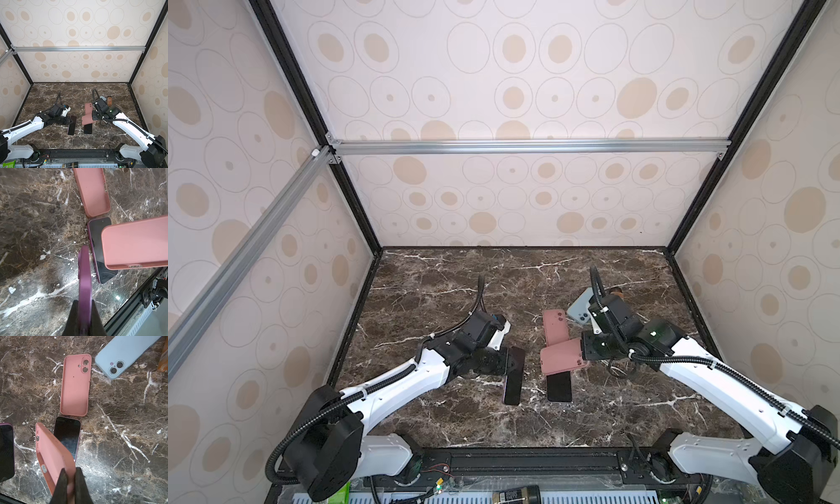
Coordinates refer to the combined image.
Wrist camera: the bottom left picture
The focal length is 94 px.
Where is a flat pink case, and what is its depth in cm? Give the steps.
Position in the image: (75, 385)
Edges: (73, 415), (78, 354)
Size in pixels = √((78 − 73)² + (415 − 354)²) = 61 px
True size ≈ 15.6 cm
Depth = focal length × true size / size in pixels = 94 × 15.6 / 61 = 24.0 cm
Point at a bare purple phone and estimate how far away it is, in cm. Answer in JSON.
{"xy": [0, 456], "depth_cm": 20.3}
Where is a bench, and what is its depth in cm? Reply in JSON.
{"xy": [141, 438], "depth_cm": 21.9}
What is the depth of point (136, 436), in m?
0.221
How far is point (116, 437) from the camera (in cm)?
23.0
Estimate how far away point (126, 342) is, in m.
0.223
